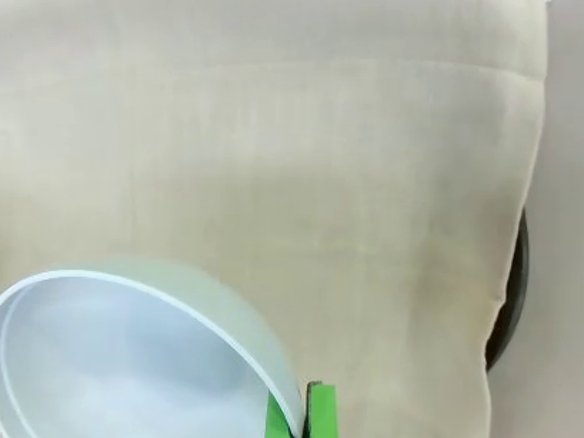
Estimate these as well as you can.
> Do you think the bowl near 119,375 or the dark tray near 517,283 is closer to the camera?
bowl
> In the actual world, the dark tray near 517,283 is how far from the mat near 233,133 (cm)?
15.0
> What is the depth value of the mat near 233,133 (cm)?
24.7
> Which one is more in the foreground, pixel 346,13 or pixel 189,189?
pixel 346,13
